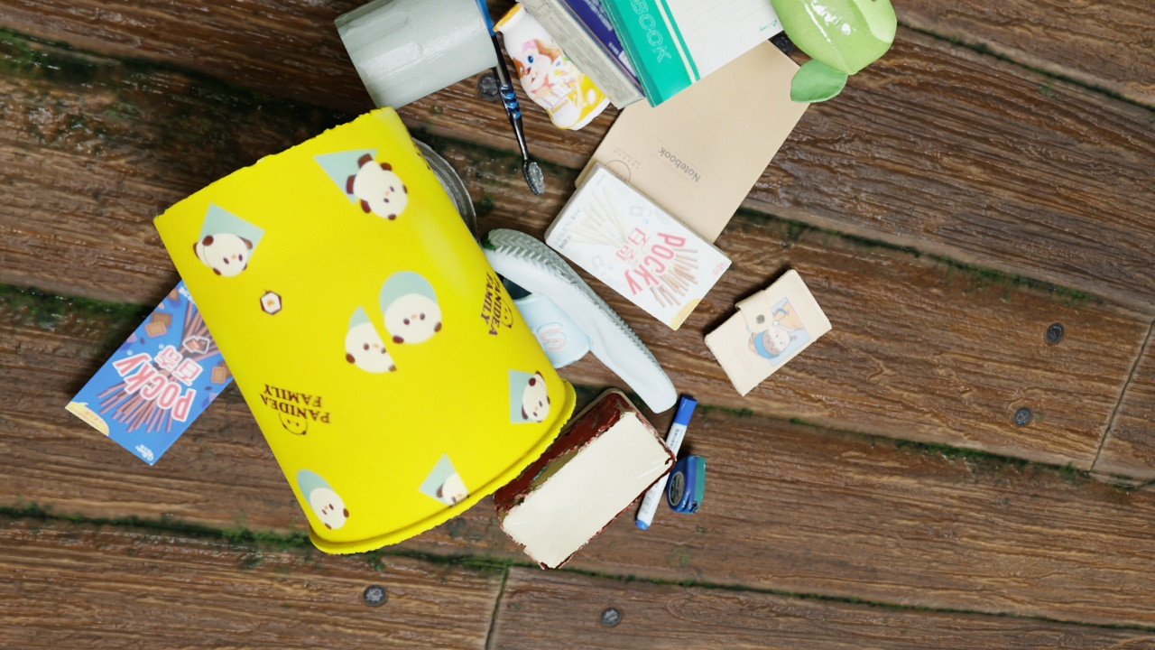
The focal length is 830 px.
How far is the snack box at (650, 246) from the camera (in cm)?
76.0
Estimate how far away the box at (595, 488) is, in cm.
79.2
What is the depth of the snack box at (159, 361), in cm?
70.5
